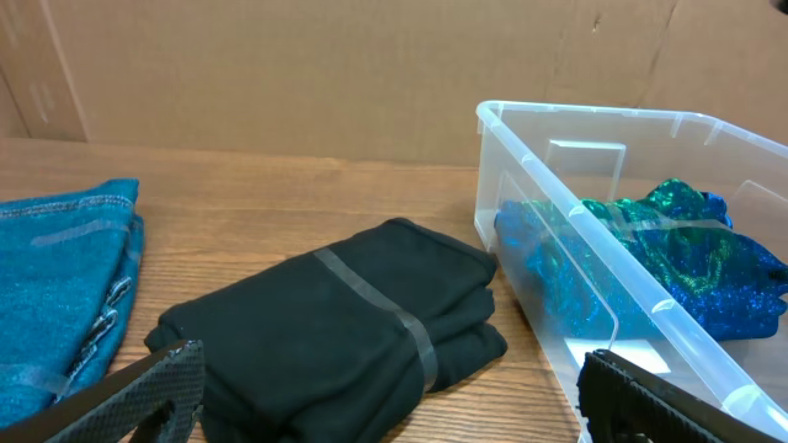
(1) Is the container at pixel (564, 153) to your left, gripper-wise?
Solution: No
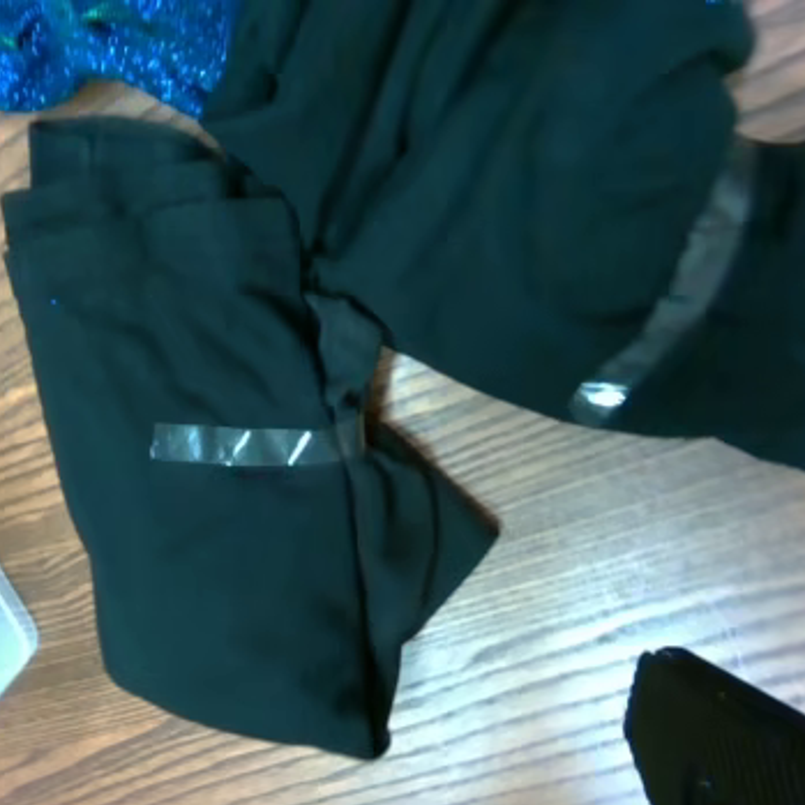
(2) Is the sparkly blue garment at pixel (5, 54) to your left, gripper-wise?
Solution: Yes
